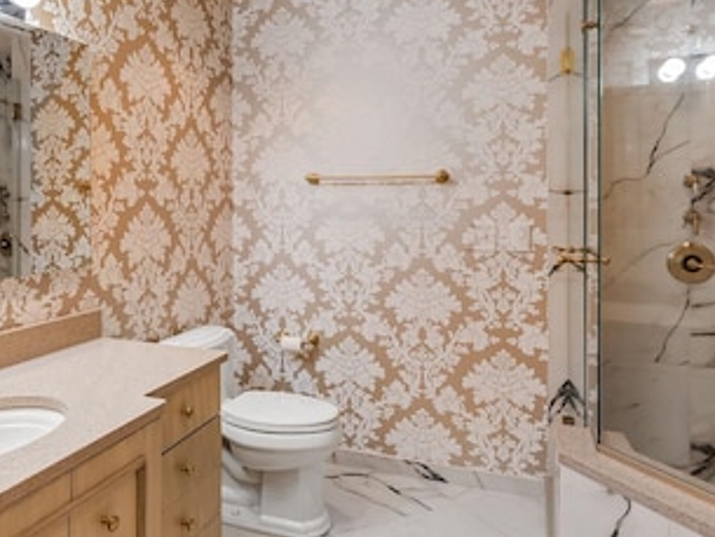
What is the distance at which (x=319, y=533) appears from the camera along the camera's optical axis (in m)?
2.39

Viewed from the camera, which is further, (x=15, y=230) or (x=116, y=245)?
(x=116, y=245)

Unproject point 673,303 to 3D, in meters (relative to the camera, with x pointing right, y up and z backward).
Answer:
(1.13, -0.11, -2.38)

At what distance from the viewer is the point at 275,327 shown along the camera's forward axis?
3022 millimetres

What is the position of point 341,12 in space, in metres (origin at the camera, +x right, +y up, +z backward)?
(-0.09, 1.25, -2.78)

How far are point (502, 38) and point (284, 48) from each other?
1.04 metres

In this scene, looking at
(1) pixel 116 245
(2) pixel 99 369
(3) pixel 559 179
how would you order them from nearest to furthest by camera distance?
(2) pixel 99 369 → (1) pixel 116 245 → (3) pixel 559 179

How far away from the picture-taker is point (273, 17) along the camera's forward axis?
287cm

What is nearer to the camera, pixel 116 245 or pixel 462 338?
pixel 116 245

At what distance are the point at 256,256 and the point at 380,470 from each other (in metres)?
1.19

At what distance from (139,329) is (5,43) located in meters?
1.19

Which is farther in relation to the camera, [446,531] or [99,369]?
[446,531]

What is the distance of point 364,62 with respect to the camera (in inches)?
110

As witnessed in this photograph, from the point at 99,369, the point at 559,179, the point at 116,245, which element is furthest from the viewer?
the point at 559,179

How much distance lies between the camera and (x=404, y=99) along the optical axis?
2.76 m

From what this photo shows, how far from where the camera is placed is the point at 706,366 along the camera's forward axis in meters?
2.40

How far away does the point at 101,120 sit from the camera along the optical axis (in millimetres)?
2031

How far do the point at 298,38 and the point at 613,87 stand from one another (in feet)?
4.74

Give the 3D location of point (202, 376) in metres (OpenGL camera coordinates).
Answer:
(-0.48, -0.32, -1.77)

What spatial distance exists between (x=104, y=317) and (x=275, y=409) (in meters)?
0.75

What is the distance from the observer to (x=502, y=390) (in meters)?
2.81

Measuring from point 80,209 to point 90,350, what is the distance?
1.61 feet

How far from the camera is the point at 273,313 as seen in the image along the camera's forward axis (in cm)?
302
